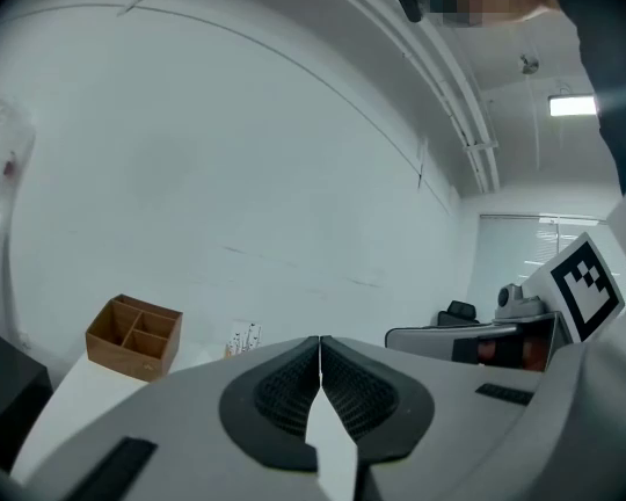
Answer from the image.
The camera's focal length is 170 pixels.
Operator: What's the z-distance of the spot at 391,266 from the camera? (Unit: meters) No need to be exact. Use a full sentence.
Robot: The spot at 391,266 appears at a camera distance of 1.21 m.
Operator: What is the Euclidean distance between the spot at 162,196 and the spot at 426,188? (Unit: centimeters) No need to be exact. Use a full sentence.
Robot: The segment joining the spot at 162,196 and the spot at 426,188 has a length of 190 cm.
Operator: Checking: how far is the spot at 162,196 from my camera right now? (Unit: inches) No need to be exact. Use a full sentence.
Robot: In camera coordinates, the spot at 162,196 has a depth of 20 in.
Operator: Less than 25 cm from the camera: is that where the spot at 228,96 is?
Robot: No.
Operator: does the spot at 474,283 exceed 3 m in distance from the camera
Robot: No.
